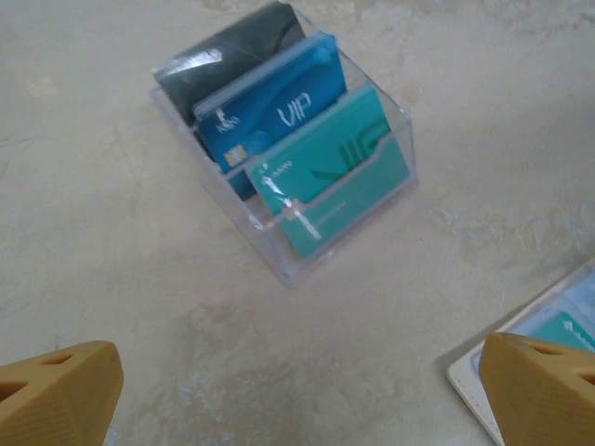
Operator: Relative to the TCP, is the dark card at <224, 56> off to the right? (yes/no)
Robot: No
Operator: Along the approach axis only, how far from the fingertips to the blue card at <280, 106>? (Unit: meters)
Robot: 0.136 m
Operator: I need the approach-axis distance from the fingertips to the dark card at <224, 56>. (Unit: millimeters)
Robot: 147 mm
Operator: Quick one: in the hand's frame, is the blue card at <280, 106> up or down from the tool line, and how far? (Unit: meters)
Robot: Up by 0.041 m
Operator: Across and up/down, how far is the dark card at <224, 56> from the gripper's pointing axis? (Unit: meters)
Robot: Left by 0.040 m; up by 0.066 m
